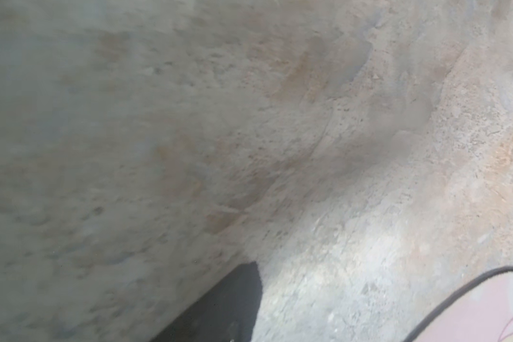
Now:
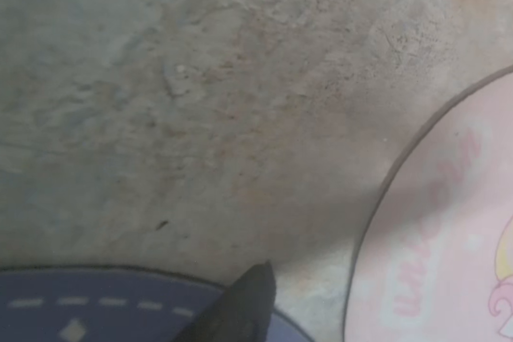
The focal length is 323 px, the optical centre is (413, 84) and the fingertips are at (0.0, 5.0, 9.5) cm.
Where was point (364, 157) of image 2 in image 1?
out of view
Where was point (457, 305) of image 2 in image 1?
out of view
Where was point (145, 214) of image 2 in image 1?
out of view
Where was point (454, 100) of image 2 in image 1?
out of view
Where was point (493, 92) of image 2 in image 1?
[434, 329]
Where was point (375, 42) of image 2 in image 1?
[333, 326]
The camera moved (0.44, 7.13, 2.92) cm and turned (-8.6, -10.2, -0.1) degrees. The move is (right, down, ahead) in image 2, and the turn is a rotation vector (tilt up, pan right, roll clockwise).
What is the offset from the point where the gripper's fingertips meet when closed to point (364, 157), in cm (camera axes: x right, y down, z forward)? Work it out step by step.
Match in image 1: out of view, so can't triangulate
Depth by eye ≈ 9.9 cm
Right of the camera = (x - centre x) * depth / focal length = (364 - 413) * 9.9 / 323 = -1.5 cm
Down from the camera = (y - centre y) * depth / focal length = (157 - 84) * 9.9 / 323 = 2.2 cm
Offset = (right, down, depth) - fingertips = (-1.5, 2.2, 9.9) - (0.0, 5.0, 9.5) = (-1.5, -2.8, 0.4) cm
Would the fingertips close on that exact spot? no
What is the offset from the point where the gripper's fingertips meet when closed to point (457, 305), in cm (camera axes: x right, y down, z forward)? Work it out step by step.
Match in image 1: out of view, so can't triangulate
Depth by eye ≈ 12.7 cm
Right of the camera ≈ 1.8 cm
Down from the camera ≈ 8.1 cm
Offset = (right, down, depth) - fingertips = (1.8, 8.1, 12.7) - (0.0, 5.0, 9.5) = (1.8, 3.1, 3.2) cm
Would the fingertips close on that exact spot? no
